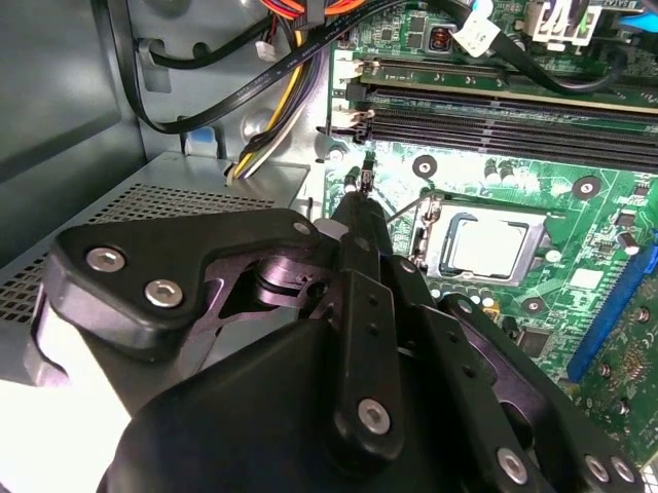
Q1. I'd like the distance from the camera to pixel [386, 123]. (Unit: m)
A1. 0.18 m

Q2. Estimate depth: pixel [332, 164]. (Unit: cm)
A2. 21 cm

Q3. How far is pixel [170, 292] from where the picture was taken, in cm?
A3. 7 cm

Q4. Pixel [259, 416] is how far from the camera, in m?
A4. 0.06 m

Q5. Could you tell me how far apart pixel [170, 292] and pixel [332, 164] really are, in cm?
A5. 15 cm

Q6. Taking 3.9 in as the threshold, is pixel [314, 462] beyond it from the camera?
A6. No

